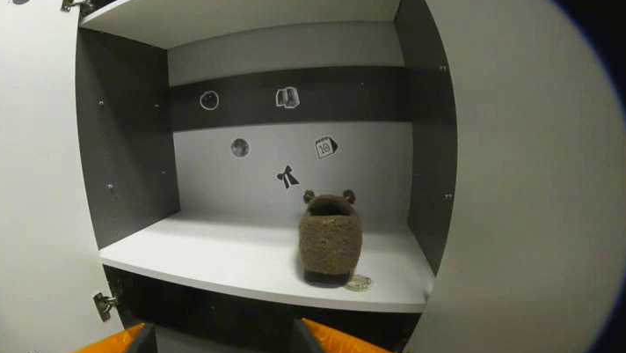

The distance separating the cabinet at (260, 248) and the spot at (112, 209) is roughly 262 mm.
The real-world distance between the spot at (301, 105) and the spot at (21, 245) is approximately 532 mm.
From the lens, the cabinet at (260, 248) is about 408 mm away.
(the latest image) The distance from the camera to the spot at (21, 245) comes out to 189 mm.
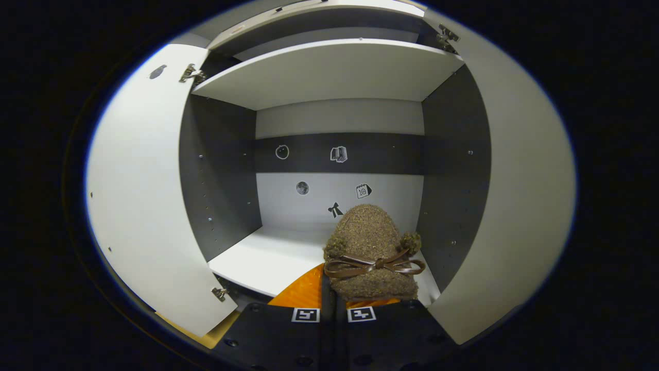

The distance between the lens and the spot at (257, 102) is 375 mm.
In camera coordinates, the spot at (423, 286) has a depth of 232 mm.
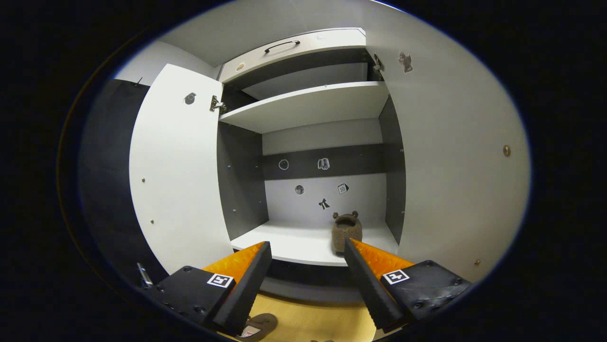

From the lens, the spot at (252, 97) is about 566 mm away.
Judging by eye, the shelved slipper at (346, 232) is 336 mm from the camera.
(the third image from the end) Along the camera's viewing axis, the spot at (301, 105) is 531 mm out.
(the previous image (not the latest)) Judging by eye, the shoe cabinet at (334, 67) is 223 mm from the camera.
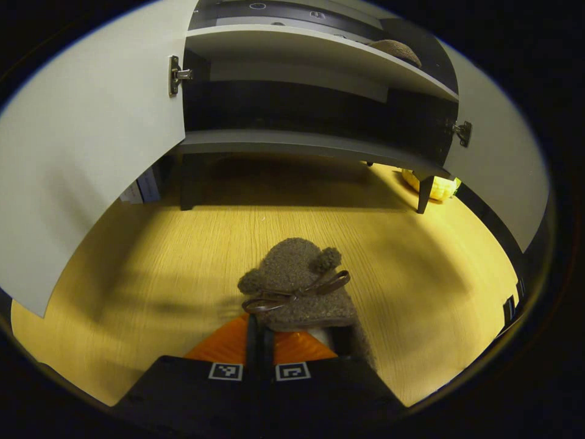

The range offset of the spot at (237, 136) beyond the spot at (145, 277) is 70 mm.
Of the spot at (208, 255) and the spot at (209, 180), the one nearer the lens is the spot at (208, 255).
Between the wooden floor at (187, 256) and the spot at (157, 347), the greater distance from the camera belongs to the wooden floor at (187, 256).
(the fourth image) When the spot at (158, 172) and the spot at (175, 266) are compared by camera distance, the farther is the spot at (158, 172).
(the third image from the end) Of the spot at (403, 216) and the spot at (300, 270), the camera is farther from the spot at (403, 216).
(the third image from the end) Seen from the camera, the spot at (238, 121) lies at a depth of 371 mm.
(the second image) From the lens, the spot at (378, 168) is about 416 mm away.
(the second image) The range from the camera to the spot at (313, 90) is 337 mm.
